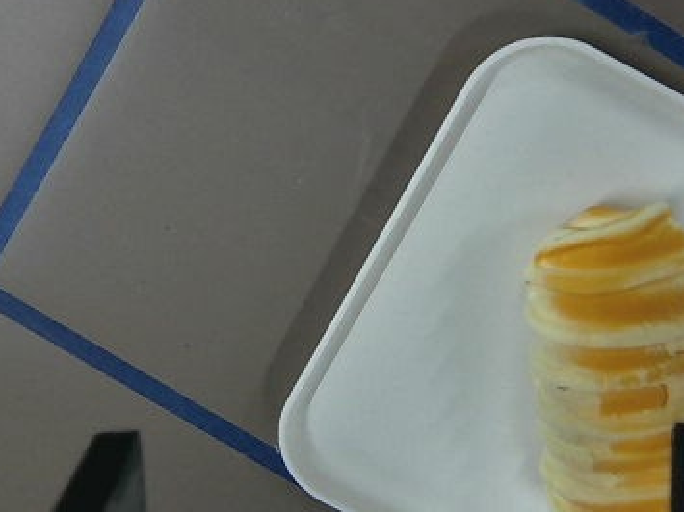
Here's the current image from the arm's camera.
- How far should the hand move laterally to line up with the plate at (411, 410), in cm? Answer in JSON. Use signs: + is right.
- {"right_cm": 2.0}
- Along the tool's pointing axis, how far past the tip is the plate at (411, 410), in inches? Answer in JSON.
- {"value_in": 8.3}
